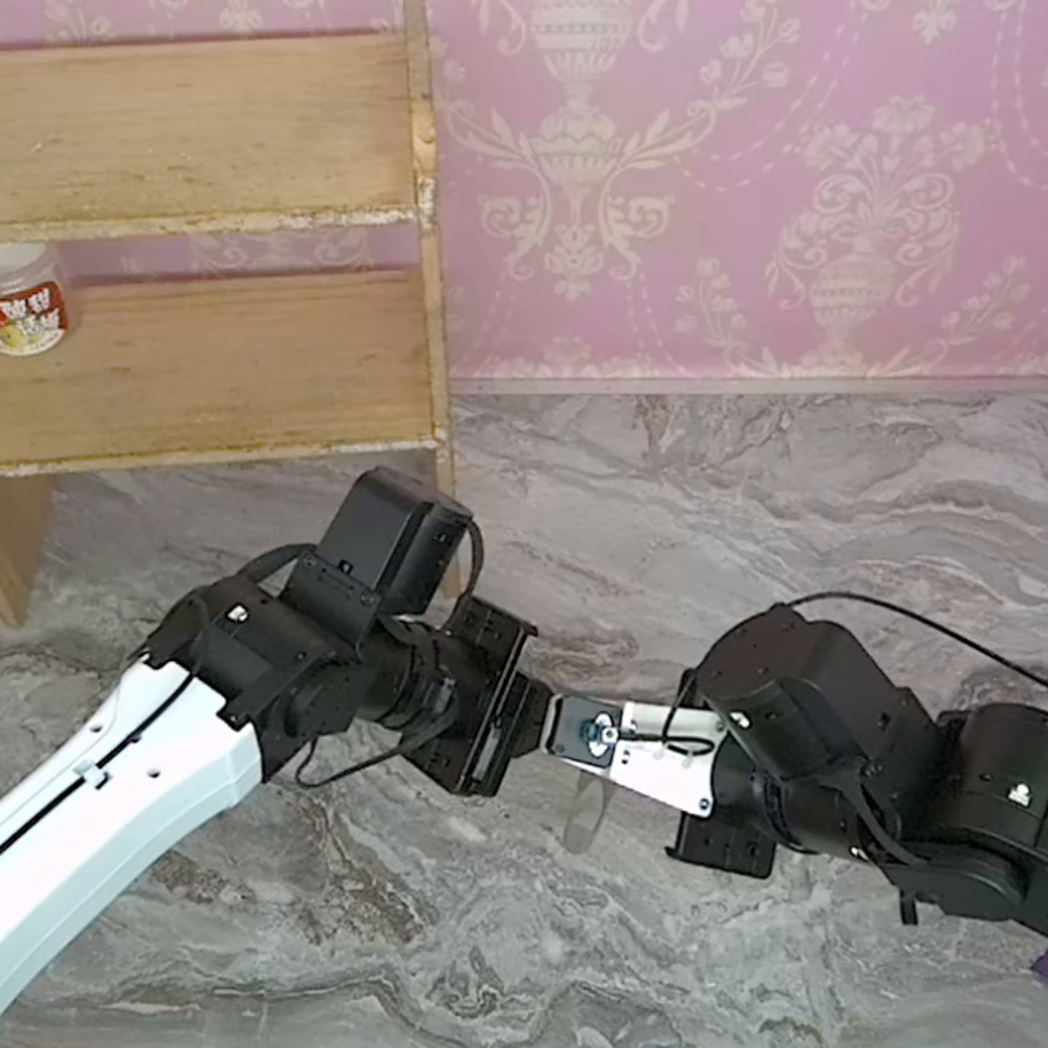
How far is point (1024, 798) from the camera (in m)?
0.47
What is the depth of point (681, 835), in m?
0.60
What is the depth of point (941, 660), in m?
1.03
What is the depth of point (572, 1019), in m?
0.83
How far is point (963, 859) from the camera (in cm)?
47.2
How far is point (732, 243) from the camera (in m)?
1.13
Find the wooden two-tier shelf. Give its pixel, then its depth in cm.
(151, 254), 115.7 cm
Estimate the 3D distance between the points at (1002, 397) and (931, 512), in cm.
19.0
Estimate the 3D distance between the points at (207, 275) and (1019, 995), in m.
0.93
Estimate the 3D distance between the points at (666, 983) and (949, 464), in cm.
59.3
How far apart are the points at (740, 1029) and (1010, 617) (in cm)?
44.8
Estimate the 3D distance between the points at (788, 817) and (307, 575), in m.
0.26
